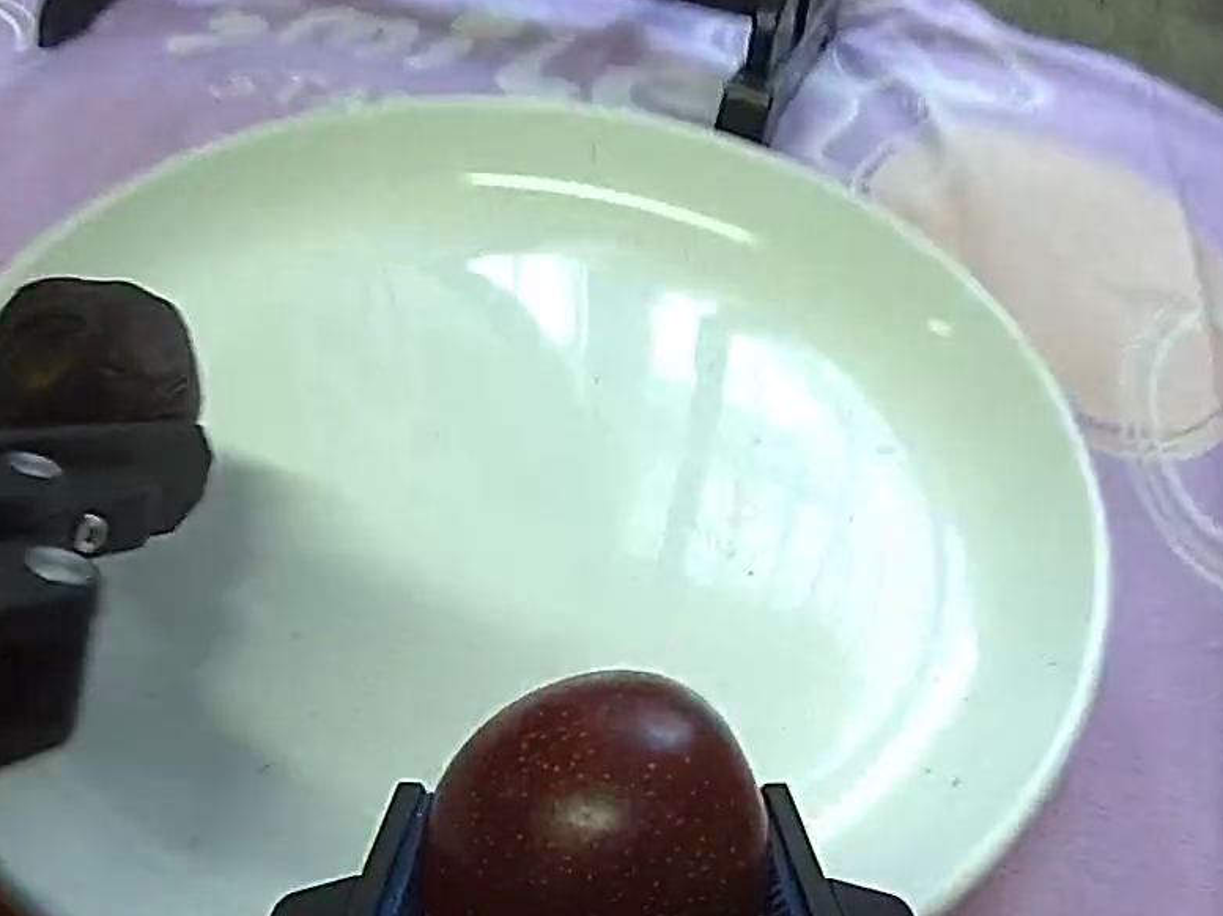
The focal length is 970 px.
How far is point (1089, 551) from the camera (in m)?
0.172
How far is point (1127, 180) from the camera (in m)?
0.308
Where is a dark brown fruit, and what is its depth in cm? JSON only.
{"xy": [594, 839], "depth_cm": 9.7}
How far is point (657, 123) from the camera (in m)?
0.261
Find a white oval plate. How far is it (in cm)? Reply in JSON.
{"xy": [559, 392], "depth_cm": 22.5}
